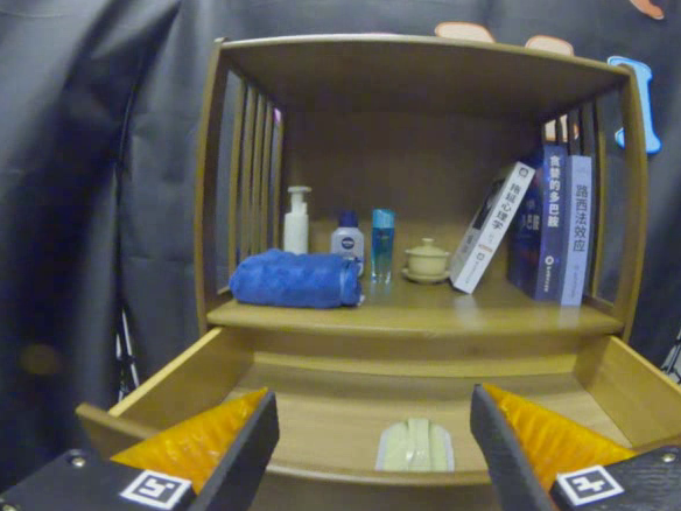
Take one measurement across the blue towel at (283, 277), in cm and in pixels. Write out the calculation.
True size ≈ 16.6 cm
Edge pixels: (233, 274), (359, 283)
Size in the image = √((359 - 233)² + (283 - 274)²) = 126 px
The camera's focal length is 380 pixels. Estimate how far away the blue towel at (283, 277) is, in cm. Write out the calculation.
Distance from the camera = focal length · true size / size in the image = 380 · 16.6 / 126 = 50.1 cm
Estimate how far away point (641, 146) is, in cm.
39.6
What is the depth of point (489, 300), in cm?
55.9
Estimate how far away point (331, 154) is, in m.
0.750
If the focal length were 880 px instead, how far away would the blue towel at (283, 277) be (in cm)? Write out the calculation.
Distance from the camera = focal length · true size / size in the image = 880 · 16.6 / 126 = 115.9 cm
